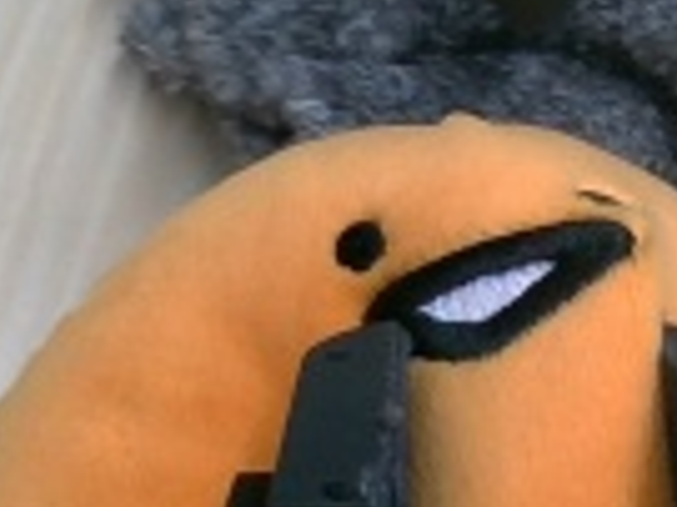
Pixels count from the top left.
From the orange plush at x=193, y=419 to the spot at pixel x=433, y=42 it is 140 millimetres.
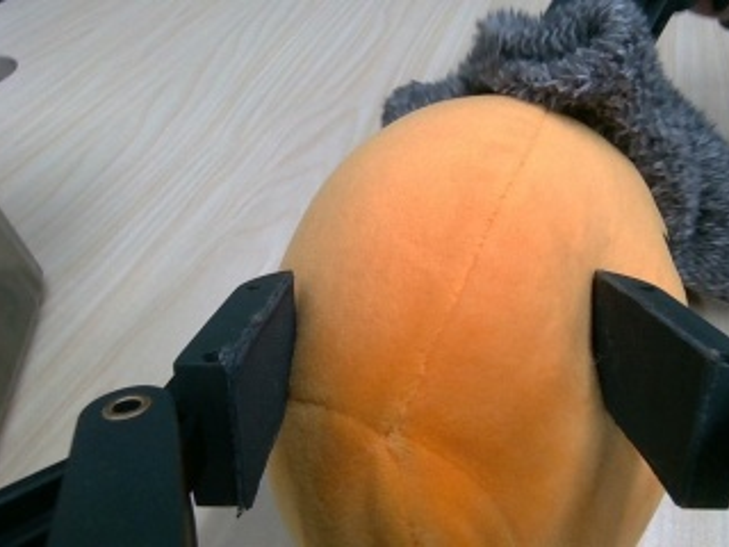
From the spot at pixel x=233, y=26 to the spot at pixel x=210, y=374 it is 404 millimetres.
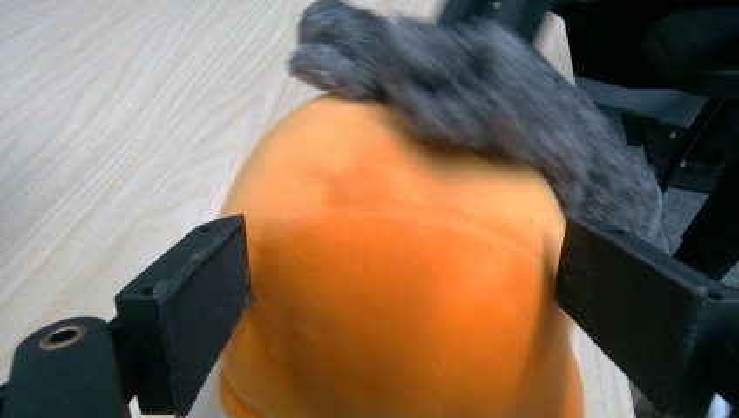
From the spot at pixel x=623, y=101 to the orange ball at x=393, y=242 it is 1477 millimetres.
